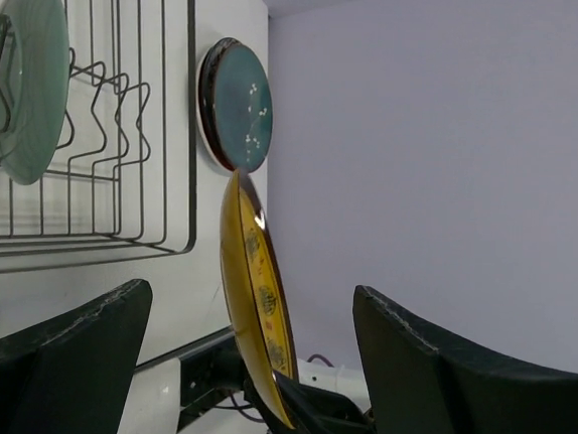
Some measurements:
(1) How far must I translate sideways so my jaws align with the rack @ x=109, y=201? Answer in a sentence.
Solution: For the fingers to line up with the rack, the hand should shift 0.181 metres to the left.
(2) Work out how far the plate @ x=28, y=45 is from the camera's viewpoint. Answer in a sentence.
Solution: The picture puts the plate @ x=28, y=45 at a depth of 0.248 metres.
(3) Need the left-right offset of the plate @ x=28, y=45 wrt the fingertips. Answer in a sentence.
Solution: Seen from the wrist camera, the plate @ x=28, y=45 is offset from the fingertips by 0.145 metres to the left.
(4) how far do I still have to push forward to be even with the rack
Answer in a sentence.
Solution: Depth-wise, along the approach, the rack lies in front of the fingers by 0.253 metres.
